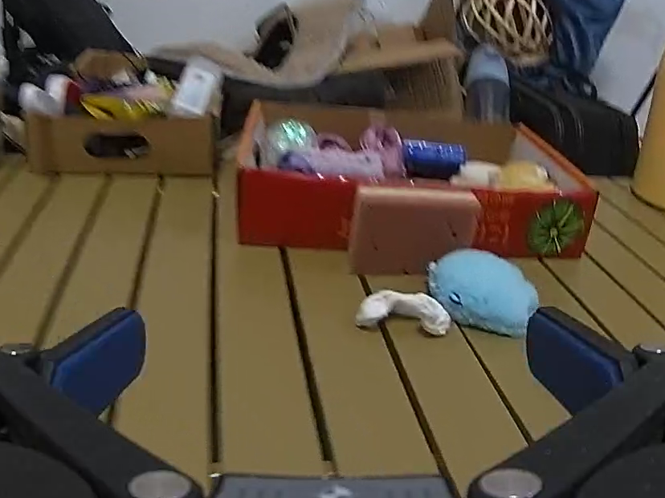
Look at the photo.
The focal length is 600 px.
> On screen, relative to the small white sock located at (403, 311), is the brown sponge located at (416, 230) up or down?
up
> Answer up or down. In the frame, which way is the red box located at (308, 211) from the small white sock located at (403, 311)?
up
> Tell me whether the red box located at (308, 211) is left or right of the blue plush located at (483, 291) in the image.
left
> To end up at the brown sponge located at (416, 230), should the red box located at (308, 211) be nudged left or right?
right
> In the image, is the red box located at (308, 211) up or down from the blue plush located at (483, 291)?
up
